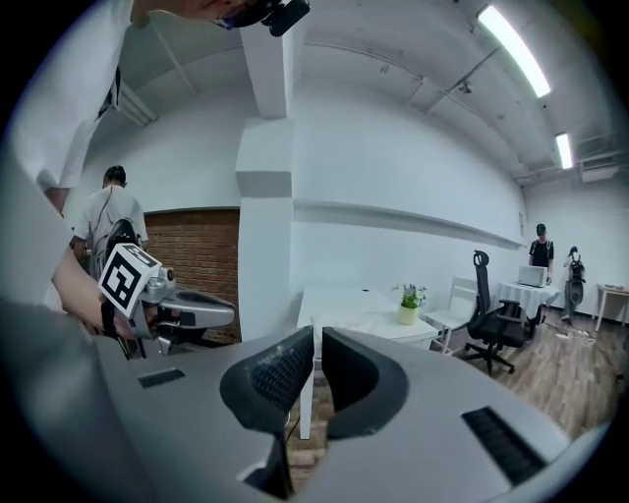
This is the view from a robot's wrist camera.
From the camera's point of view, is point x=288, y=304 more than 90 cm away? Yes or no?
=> Yes
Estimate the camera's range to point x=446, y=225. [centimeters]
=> 154.4 cm
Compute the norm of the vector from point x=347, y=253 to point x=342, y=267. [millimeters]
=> 136 mm
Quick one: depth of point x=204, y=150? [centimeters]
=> 106.0 cm
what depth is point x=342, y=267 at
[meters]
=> 1.364 m
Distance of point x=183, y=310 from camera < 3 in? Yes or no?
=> No
